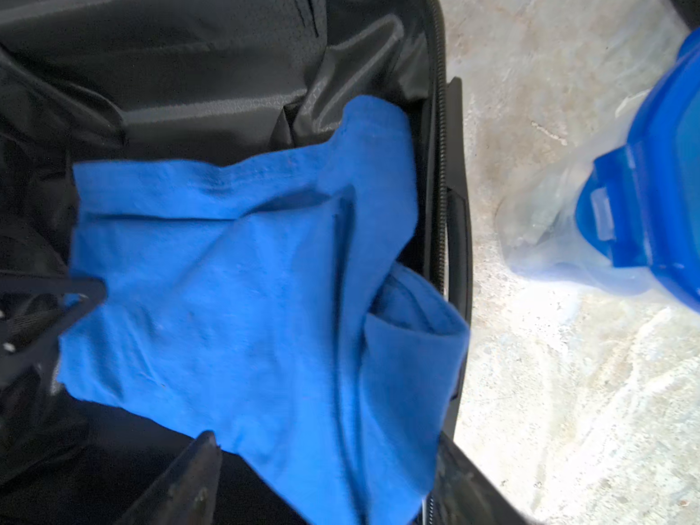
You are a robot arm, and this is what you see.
| jaw tip to the blue-lidded container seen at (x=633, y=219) distance (m) | 0.12 |
